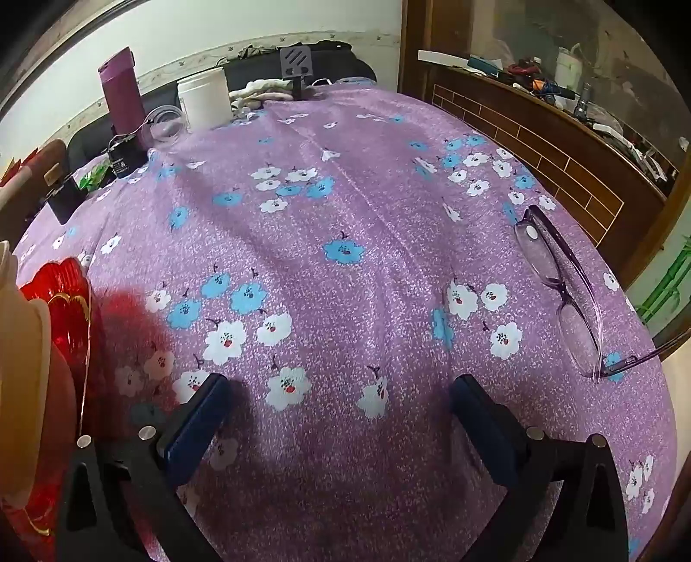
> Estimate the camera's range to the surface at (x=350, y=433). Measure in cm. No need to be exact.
10cm.
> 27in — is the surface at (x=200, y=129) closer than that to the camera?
Yes.
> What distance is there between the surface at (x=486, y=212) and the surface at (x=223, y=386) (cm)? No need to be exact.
21cm.
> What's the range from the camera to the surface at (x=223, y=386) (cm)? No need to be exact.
10cm.
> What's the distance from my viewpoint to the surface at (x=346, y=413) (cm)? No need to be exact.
10cm.
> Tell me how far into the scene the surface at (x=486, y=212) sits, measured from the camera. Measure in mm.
177mm.
